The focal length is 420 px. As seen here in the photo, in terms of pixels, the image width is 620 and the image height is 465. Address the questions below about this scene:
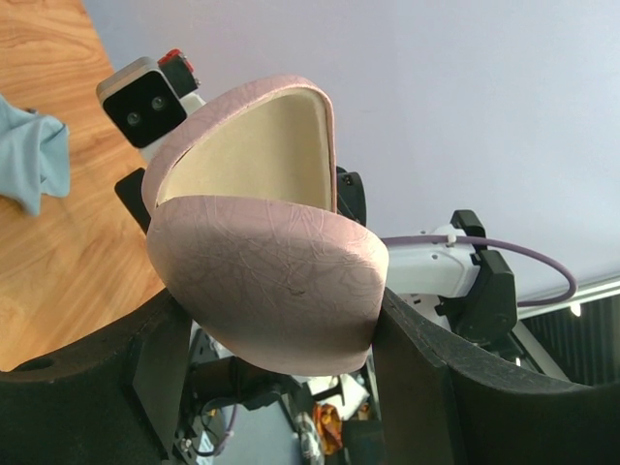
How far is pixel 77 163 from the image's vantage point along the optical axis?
45.0cm

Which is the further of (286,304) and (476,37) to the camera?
(476,37)

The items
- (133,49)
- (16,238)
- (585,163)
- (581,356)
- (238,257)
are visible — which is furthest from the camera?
(581,356)

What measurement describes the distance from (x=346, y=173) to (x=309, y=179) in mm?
205

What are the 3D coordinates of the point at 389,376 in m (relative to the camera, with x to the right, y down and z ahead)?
(0.022, 0.041, 0.119)

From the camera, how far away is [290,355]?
12.4 centimetres

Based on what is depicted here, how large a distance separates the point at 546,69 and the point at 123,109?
27.24 inches

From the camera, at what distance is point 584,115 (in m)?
0.725

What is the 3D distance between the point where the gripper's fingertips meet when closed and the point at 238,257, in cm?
5.6

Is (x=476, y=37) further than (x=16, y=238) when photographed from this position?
Yes

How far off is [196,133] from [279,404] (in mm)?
912

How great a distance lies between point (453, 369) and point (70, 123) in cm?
50.7

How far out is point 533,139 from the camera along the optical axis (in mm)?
741

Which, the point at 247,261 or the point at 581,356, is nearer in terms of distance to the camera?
the point at 247,261

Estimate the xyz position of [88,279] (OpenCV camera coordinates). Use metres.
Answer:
(-0.225, 0.048, 0.411)

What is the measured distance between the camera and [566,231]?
0.816m

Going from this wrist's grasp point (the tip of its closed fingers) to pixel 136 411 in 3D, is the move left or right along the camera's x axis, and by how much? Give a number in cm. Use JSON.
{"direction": "left", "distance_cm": 2.7}

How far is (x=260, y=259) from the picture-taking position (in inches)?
3.71

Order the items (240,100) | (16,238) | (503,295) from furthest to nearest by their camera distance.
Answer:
(503,295) > (16,238) > (240,100)

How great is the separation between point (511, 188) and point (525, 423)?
80.4 centimetres

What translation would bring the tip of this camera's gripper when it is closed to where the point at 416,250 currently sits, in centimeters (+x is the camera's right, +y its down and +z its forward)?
(11.0, -0.3, 25.8)

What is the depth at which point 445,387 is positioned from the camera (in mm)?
80

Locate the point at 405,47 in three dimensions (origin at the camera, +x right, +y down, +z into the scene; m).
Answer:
(0.150, -0.293, 0.674)

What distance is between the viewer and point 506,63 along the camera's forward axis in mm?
687

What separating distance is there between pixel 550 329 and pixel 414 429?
16.246 ft

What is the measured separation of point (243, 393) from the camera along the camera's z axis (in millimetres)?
508

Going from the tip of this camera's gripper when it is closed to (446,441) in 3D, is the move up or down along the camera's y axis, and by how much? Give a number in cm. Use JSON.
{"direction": "down", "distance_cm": 1.9}
